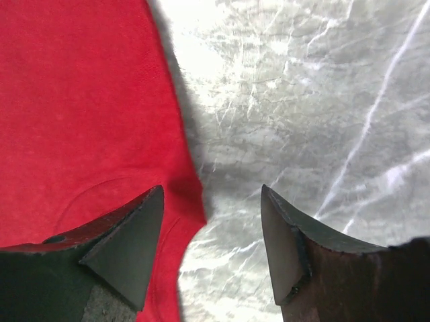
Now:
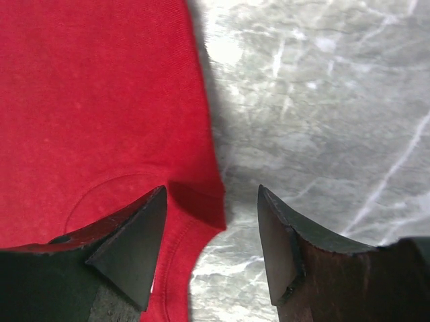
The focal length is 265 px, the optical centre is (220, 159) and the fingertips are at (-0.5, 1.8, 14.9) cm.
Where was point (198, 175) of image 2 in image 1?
[177, 174]
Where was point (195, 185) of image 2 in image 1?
[175, 184]
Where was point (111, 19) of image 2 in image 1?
[85, 35]
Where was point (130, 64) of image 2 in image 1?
[105, 75]
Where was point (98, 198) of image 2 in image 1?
[84, 205]
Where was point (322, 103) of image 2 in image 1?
[282, 100]
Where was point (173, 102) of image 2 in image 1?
[147, 109]
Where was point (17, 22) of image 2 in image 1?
out of view
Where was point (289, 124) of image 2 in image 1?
[255, 121]
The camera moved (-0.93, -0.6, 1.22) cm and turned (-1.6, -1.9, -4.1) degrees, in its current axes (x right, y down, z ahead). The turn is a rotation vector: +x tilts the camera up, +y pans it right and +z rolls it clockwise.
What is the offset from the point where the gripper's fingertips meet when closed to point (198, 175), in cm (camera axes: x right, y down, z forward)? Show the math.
Match in image 1: (177, 174)
Lens distortion: small
With the camera's turn undone = (177, 174) rotated by (1.6, 1.9, 4.1) degrees = (185, 164)
Disparity in x = 185 - 198 = -13 px
Pixels from centre = 185 - 220 = -35 px
Depth = (focal length * move right - pixels from centre * move ahead) / disparity = (265 * (-0.93) - (-35) * 1.22) / (-13) = (-246.45 - (-42.7)) / (-13) = -203.75 / (-13) = 15.7 cm
Right of the camera = (x - centre x) * depth / focal length = (198 - 220) * 15.7 / 265 = -1.3 cm
Down from the camera = (y - centre y) * depth / focal length = (175 - 159) * 15.7 / 265 = 0.9 cm
From the fingertips = (right, down, depth) - fingertips = (-1.3, 0.9, 15.7) - (-0.5, 1.8, 14.9) = (-0.8, -0.9, 0.8) cm
Would the fingertips close on that exact spot? maybe
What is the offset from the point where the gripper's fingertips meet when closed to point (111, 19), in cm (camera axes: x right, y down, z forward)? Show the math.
Match in image 1: (85, 35)
Lens distortion: small
With the camera's turn undone = (85, 35) rotated by (1.6, 1.9, 4.1) degrees = (103, 19)
Disparity in x = 103 - 111 = -8 px, too small to triangulate
Depth by eye: about 13.5 cm
Right of the camera: about -5.6 cm
Down from the camera: about -7.3 cm
From the fingertips = (right, down, depth) - fingertips = (-5.6, -7.3, 13.5) - (-0.5, 1.8, 14.9) = (-5.1, -9.1, -1.4) cm
Would the fingertips close on that exact spot? no
